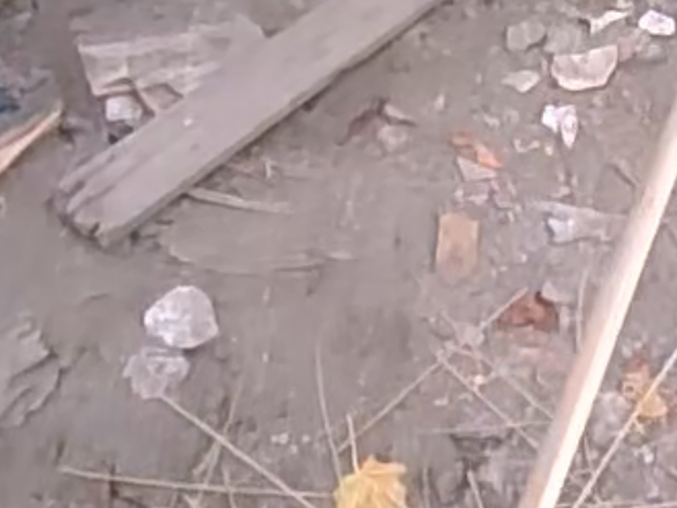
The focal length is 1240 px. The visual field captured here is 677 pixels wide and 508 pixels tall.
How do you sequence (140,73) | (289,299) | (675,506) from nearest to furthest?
(675,506) → (289,299) → (140,73)

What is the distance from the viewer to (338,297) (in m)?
1.149

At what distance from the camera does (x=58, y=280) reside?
1.176 meters

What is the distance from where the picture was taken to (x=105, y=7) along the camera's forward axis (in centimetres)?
134.6

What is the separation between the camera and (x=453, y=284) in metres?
1.139

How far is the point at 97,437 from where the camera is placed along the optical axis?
108.0cm

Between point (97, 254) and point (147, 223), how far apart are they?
54 mm

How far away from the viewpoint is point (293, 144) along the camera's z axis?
4.149 feet

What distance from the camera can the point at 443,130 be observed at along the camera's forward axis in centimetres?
126.2

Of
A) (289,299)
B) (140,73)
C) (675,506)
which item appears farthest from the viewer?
(140,73)

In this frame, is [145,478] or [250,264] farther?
[250,264]

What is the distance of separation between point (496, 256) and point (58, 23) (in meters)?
0.465

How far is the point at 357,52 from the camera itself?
1.318 meters

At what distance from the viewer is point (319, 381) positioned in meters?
1.075

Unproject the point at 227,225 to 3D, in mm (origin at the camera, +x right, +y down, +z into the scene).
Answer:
(-106, -28, 1207)

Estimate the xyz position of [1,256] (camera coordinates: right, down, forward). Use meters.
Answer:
(-0.317, 0.001, 1.203)

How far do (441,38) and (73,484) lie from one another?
23.84 inches

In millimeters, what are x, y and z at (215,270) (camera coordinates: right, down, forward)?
(-114, 15, 1173)

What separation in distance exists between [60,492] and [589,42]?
70.2 centimetres

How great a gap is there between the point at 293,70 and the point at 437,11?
7.31 inches

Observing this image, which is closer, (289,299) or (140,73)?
(289,299)

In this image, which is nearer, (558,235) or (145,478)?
(145,478)

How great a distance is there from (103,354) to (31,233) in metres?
0.165
